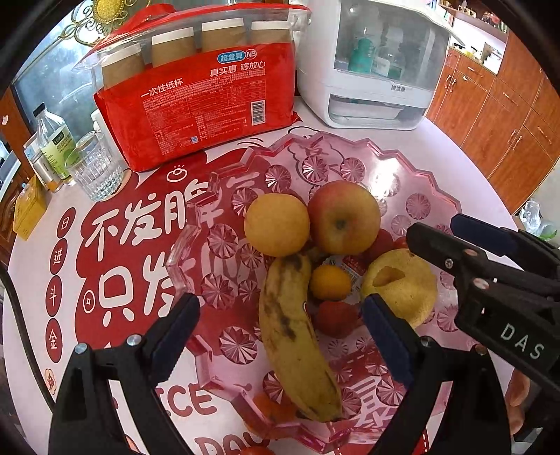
[request] Give the depth of point (256, 221) relative to the camera. A rough figure will do. Write numbers in words.
[reply] sixteen centimetres
[request] How far is point (119, 112) located from point (272, 402)? A rough figure will do. Write numbers in words.
[reply] thirty-three centimetres
[request] How much distance separates the camera from point (119, 112)? A rough figure will do. Write numbers in words.
[reply] eighteen centimetres
[request] What's the distance to point (371, 297) from the camera position? A rough figure will do. Write numbers in words.
[reply] ten centimetres
[request] From the camera, how far is point (231, 207)? A rough figure will do. Write numbers in words.
[reply] eighteen centimetres
[request] Give the depth of point (272, 402) relative to the camera. A rough figure will do. Write numbers in words.
[reply] ten centimetres
